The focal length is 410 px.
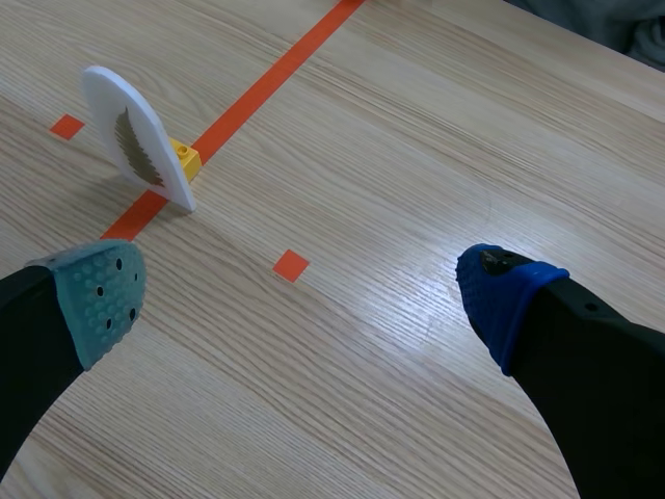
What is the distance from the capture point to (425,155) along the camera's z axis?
14.09 inches

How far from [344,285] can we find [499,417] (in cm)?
13.8

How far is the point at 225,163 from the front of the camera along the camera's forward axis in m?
0.331

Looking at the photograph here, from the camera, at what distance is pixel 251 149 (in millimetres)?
340

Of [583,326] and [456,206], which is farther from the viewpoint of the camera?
[456,206]

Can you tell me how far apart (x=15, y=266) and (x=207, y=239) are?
0.130 metres

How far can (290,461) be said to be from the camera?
24.7 cm

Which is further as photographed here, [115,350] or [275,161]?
[275,161]

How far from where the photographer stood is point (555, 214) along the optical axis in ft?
1.138

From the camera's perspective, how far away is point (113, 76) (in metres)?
0.218

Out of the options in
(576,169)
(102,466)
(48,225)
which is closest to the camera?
(102,466)

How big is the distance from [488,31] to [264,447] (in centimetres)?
45.6

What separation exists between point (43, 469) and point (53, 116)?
0.866ft

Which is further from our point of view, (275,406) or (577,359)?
(275,406)

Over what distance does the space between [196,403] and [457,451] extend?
170mm

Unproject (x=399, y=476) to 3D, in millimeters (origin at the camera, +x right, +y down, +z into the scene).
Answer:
(38, 142, 250)

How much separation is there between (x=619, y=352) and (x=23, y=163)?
15.23 inches

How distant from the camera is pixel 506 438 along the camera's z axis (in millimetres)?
267

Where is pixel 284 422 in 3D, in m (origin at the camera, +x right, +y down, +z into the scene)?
(-0.035, 0.111, 0.256)

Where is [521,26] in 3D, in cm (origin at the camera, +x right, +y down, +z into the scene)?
(20.3, -24.7, 44.8)

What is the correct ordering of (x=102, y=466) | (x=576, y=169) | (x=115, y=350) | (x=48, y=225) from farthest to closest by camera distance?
(x=576, y=169)
(x=48, y=225)
(x=115, y=350)
(x=102, y=466)

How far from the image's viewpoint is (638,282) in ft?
1.074

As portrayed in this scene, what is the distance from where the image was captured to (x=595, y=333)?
0.071 m
